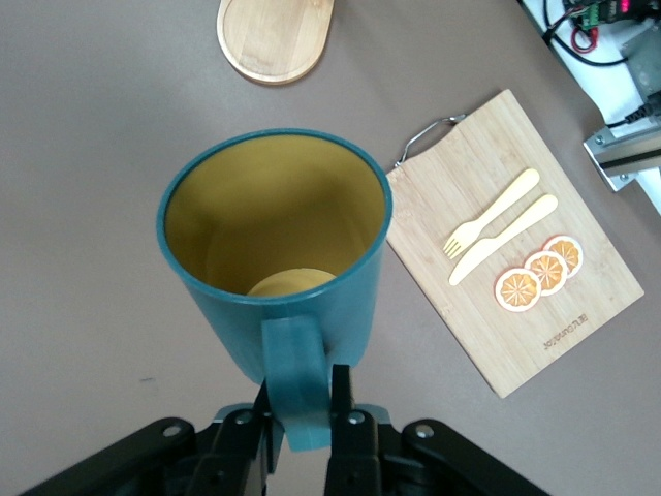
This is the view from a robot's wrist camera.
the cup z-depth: 0.181 meters.
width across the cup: 0.072 meters.
